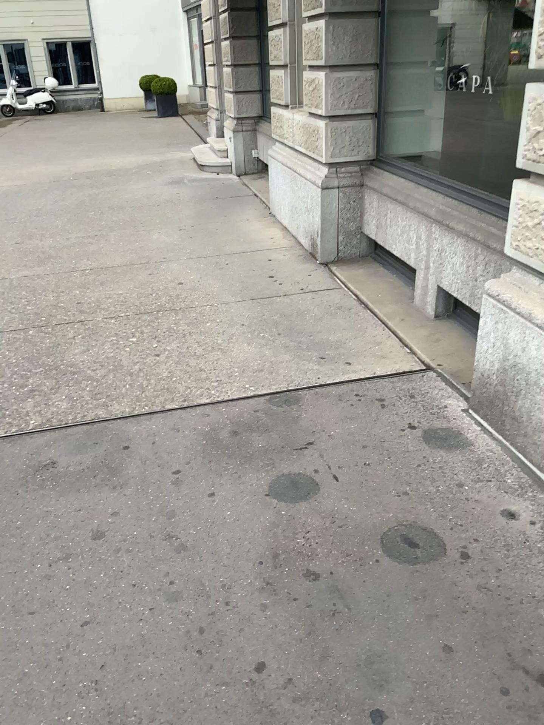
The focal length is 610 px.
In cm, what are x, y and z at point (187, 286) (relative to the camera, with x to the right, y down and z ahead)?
(-59, -49, 430)

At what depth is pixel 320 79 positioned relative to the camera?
14.0 ft

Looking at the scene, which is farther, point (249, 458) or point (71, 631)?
point (249, 458)

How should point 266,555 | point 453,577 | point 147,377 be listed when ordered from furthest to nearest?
point 147,377 > point 266,555 > point 453,577

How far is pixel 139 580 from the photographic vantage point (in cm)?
182

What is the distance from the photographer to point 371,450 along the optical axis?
7.79ft

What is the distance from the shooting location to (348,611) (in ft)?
5.45

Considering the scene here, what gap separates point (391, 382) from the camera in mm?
2887

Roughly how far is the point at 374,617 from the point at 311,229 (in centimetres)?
350

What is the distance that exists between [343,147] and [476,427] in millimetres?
2667

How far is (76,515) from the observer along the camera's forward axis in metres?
2.14

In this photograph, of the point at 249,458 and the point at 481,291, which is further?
the point at 481,291

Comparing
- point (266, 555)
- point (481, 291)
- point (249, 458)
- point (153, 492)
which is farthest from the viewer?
point (481, 291)

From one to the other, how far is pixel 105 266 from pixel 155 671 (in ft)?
12.1

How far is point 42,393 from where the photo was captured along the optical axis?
3057mm

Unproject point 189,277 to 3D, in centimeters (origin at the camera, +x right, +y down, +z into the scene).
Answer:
(-59, -57, 445)

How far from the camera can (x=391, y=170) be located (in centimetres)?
423

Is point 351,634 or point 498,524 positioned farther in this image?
point 498,524

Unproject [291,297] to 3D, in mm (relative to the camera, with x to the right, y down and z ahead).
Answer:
(138, -375, 3971)

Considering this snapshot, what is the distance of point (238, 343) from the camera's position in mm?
3420

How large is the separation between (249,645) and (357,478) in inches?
31.2

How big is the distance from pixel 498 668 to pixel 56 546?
1367mm

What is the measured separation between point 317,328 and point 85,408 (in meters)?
1.37
